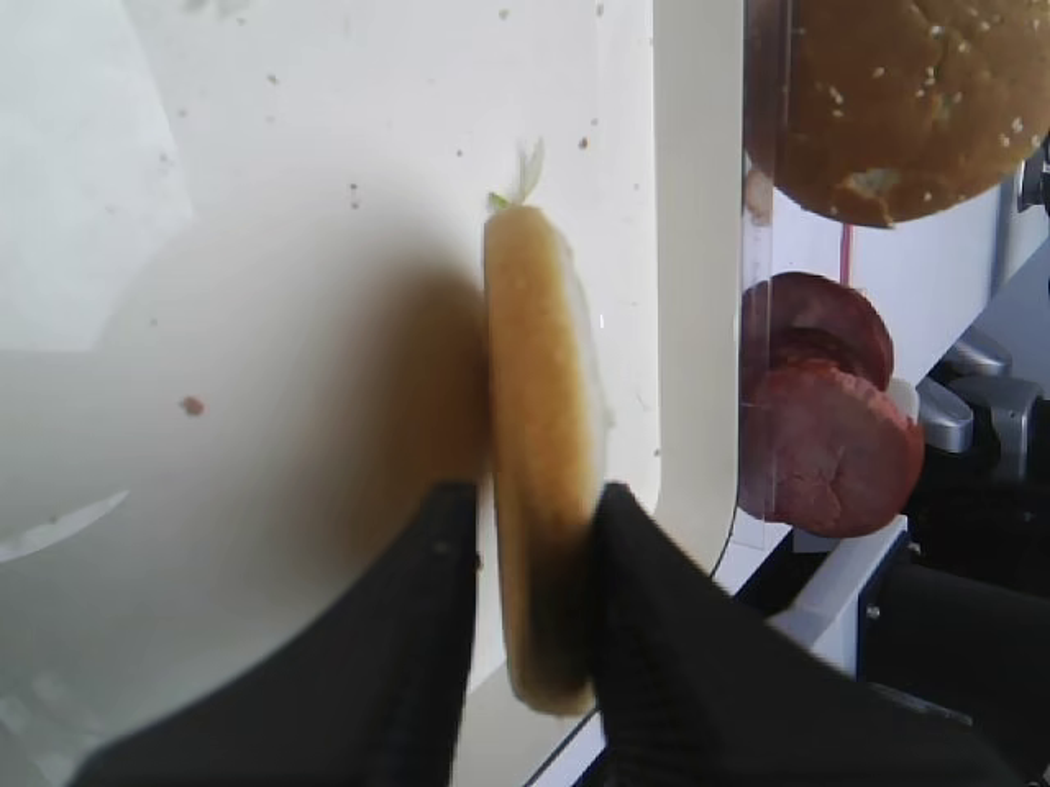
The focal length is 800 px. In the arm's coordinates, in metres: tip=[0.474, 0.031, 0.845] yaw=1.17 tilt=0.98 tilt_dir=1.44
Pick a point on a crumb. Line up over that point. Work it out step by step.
Crumb: pixel (194, 409)
Where the gripper would land: (288, 479)
Error right in the image: about -0.018 m
Error up in the image: about 0.016 m
Image right, in the arm's axes = (cos(yaw), sin(yaw)) = (cos(1.17), sin(1.17)) = (0.390, 0.921)
Image up, in the arm's axes = (-sin(yaw), cos(yaw)) = (-0.921, 0.390)
Move = error right * image right + error up * image up = -0.018 * (0.390, 0.921) + 0.016 * (-0.921, 0.390) = (-0.022, -0.010) m
Target = tip + move = (0.474, 0.031) + (-0.022, -0.010) = (0.452, 0.021) m
Distance to move = sqrt((-0.022)^2 + (-0.010)^2) = 0.024 m
Lined up already (within 0.02 m)? 0.024 >= 0.02, so no
